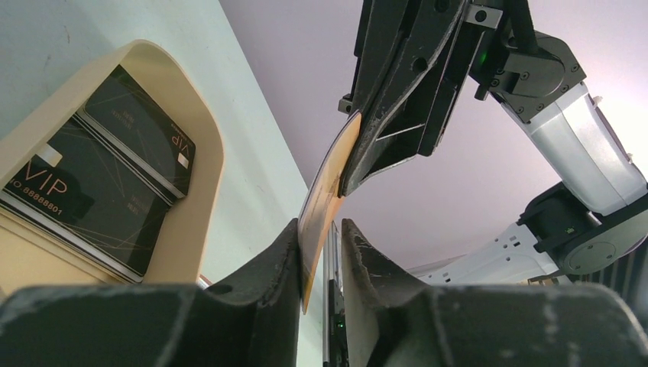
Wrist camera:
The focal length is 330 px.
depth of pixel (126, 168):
19.4 cm
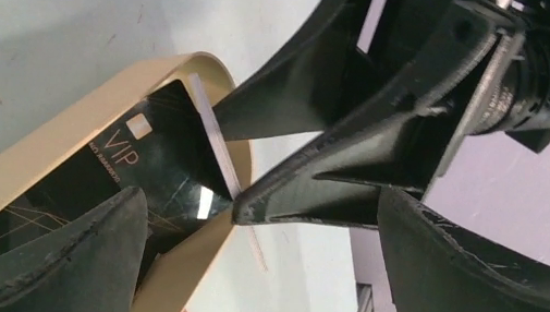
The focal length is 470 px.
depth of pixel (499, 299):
7.4 cm
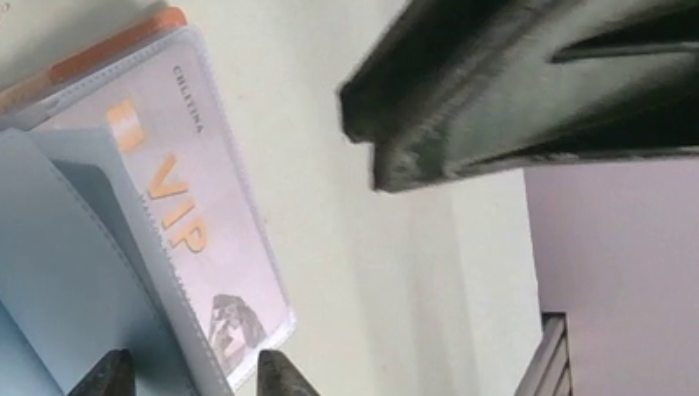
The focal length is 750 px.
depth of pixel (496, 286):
53.0 cm
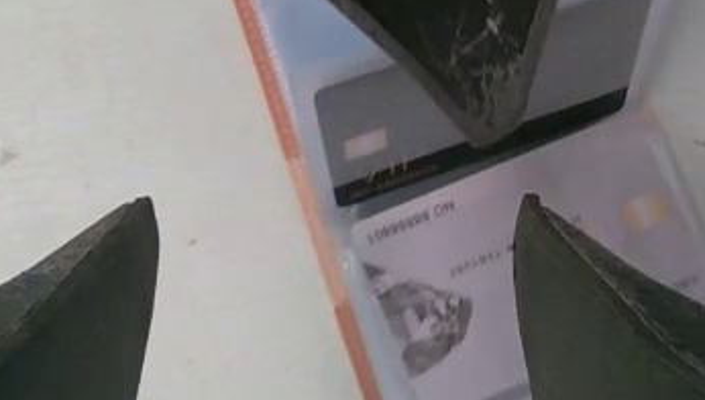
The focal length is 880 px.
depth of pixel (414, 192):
23.8 cm
